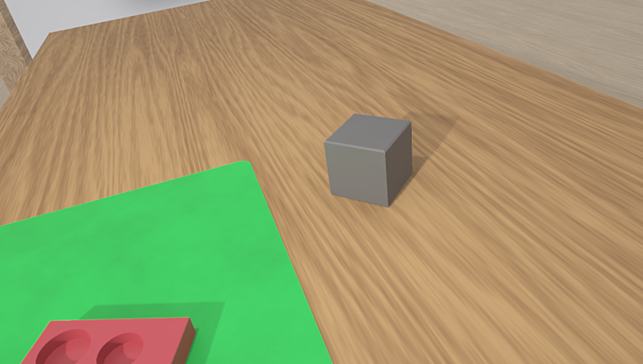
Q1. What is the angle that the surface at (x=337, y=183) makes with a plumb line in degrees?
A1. 0

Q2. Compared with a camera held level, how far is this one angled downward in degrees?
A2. 33

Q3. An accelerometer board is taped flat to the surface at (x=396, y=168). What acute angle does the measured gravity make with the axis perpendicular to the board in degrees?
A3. 90

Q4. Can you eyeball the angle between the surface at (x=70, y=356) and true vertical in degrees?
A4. 90

